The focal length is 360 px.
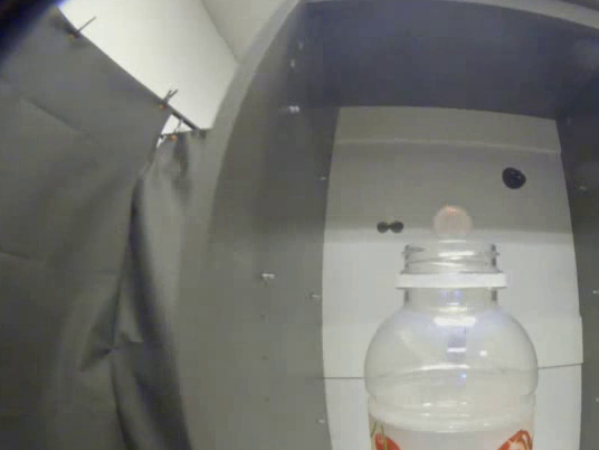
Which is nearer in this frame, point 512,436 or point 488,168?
point 512,436

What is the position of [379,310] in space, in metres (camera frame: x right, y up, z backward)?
(0.108, -0.134, -0.471)

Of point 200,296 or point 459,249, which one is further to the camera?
point 200,296

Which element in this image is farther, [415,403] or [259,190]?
[259,190]

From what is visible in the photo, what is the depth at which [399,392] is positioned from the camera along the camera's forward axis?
95mm

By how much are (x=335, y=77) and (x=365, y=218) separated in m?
0.263

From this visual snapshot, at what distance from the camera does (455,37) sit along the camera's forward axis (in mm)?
387

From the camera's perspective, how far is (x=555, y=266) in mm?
427

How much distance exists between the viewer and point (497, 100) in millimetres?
508

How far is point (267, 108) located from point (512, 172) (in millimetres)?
415

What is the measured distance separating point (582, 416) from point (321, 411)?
0.386 m

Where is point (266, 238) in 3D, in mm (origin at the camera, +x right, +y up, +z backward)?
(-30, -13, -317)

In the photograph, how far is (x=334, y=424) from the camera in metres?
0.430

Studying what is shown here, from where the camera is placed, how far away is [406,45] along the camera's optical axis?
43.1cm

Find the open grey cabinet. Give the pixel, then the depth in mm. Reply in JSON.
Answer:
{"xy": [259, 322], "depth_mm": 288}

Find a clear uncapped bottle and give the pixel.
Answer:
[452,436]

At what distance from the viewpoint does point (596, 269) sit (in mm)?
351

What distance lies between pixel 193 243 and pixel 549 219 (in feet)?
1.665

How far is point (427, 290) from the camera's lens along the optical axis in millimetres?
107
